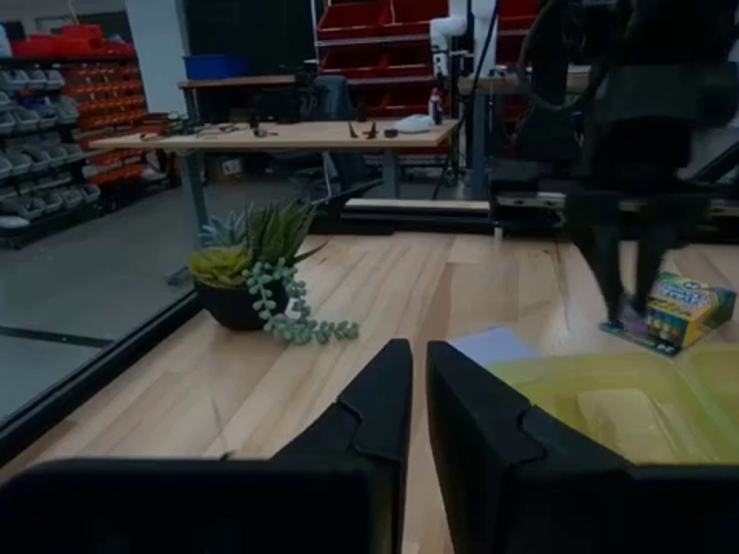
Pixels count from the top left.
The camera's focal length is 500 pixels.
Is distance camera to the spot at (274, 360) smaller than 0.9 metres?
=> yes
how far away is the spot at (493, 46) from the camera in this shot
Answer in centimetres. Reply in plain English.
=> The distance between the lens and the spot at (493, 46) is 250.5 centimetres.
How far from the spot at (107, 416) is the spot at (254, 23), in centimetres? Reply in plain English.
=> The Euclidean distance from the spot at (254, 23) to the spot at (107, 416) measures 387.1 centimetres.
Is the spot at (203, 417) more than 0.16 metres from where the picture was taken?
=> yes
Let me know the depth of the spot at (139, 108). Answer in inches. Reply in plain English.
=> In this image, the depth of the spot at (139, 108) is roughly 160.4 inches.
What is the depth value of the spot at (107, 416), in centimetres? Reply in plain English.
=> Measured from the camera, the spot at (107, 416) is 39.5 centimetres away.
